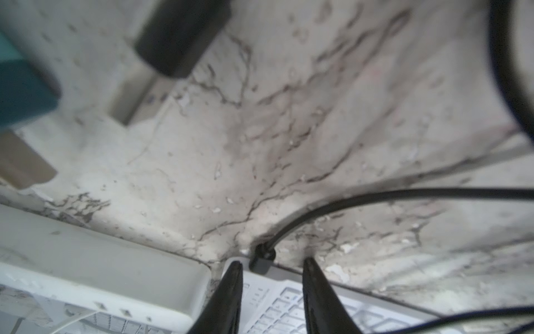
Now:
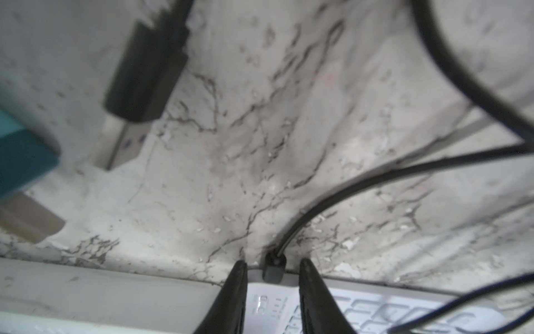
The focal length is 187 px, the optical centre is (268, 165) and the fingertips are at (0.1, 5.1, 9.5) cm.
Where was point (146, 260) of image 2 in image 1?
[135, 227]
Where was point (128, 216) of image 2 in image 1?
[124, 179]
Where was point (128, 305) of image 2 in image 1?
[110, 269]
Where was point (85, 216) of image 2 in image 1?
[77, 170]
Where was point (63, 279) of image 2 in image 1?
[43, 231]
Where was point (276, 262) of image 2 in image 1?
[266, 256]
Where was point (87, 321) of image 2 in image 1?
[65, 278]
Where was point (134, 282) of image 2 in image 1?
[118, 247]
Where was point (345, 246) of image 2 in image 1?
[342, 249]
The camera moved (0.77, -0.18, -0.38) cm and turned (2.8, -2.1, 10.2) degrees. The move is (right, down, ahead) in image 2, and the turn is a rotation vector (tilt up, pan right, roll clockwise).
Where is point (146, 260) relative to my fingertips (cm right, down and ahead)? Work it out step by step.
Match in image 1: (135, 227)
Lens distortion: small
Without the rotation = (135, 227) rotated by (-2.8, 2.1, -10.2) degrees = (156, 258)
Shift in x = 156 - 146 = 10 px
Pixels from centre = 156 - 268 = -112 px
Depth = (focal length * move right - pixels from centre * move ahead) / shift = (187 * 0.77 - (-112) * (-0.38)) / 10 = (143.99 - 42.56) / 10 = 101.43 / 10 = 10.1 cm
Right of the camera: about -6.6 cm
Down from the camera: about 4.8 cm
Offset = (right, down, depth) - fingertips = (-6.6, 4.8, 10.1) - (0.1, 5.1, 9.5) = (-6.7, -0.3, 0.6) cm
If I closed now, would that point be between the fingertips? no
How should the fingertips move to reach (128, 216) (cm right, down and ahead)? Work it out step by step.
Match in image 1: (124, 179)
Lens distortion: small
Without the rotation = (124, 179) rotated by (-2.8, 2.1, -10.2) degrees = (139, 212)
Shift in x = 139 - 128 = 11 px
Pixels from centre = 139 - 268 = -129 px
Depth = (focal length * move right - pixels from centre * move ahead) / shift = (187 * 0.77 - (-129) * (-0.38)) / 11 = (143.99 - 49.02) / 11 = 94.97 / 11 = 8.6 cm
Right of the camera: about -6.5 cm
Down from the camera: about 2.2 cm
Offset = (right, down, depth) - fingertips = (-6.5, 2.2, 8.6) - (0.1, 5.1, 9.5) = (-6.6, -2.9, -0.9) cm
If I closed now, would that point be between the fingertips? no
